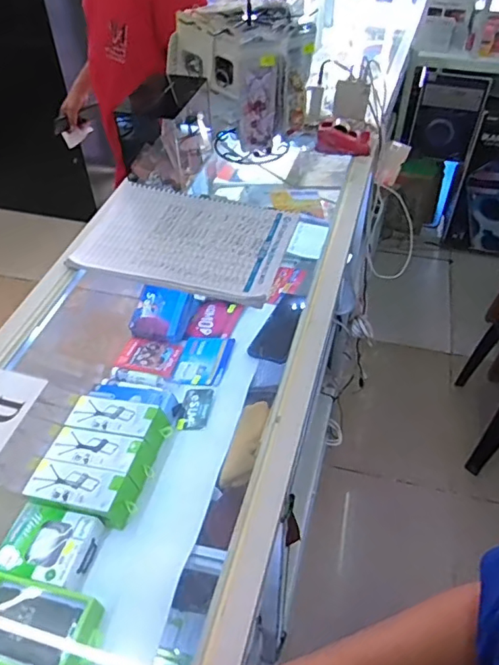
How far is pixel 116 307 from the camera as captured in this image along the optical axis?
1.025 meters

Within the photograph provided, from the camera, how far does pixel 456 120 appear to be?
2172 mm

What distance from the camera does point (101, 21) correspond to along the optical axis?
1360 millimetres

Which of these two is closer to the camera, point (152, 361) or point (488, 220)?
point (152, 361)

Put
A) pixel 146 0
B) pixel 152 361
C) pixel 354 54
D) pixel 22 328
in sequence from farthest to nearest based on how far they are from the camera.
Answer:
pixel 354 54 > pixel 146 0 > pixel 152 361 > pixel 22 328

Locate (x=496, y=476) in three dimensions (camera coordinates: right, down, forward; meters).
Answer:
(0.772, 0.450, 1.641)

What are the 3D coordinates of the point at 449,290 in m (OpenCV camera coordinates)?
(0.917, -0.194, 2.399)

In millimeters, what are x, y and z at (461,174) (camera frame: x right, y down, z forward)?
(938, -699, 2316)

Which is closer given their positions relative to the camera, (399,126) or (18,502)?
(18,502)

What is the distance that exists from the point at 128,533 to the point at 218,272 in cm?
39.7

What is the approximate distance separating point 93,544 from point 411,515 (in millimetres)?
1177

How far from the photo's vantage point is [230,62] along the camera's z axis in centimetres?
83.8

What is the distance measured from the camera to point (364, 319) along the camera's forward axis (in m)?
1.326

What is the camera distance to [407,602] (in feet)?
5.108

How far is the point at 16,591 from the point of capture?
27.28 inches

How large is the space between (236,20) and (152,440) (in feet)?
2.255

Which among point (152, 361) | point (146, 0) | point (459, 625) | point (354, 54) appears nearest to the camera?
point (459, 625)

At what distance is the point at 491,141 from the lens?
7.306ft

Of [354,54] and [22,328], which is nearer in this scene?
[22,328]

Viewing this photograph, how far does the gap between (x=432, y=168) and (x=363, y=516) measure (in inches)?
62.84

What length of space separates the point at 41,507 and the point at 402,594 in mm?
1219

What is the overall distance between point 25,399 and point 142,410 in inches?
10.16

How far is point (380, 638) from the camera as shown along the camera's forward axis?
0.405 m
